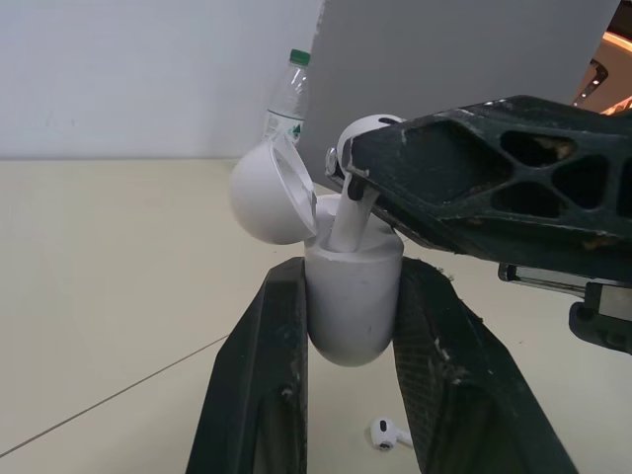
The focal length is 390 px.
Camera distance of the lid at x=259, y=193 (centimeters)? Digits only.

7.4

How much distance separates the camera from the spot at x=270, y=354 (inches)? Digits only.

2.5

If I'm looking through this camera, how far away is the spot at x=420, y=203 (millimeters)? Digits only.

62

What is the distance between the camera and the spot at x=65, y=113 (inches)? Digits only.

20.9

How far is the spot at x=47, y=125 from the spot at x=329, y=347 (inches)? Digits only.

23.5

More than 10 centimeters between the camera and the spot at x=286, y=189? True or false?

False

